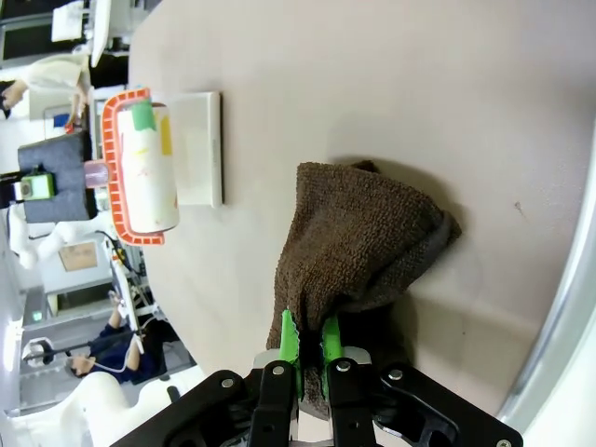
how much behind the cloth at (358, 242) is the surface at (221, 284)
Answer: 24.5 cm
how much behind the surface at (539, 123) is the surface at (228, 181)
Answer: 20.5 cm
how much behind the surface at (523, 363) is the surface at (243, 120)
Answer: 14.7 cm
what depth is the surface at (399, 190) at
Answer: 12.6 cm
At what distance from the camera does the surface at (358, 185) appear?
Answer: 13.8 cm
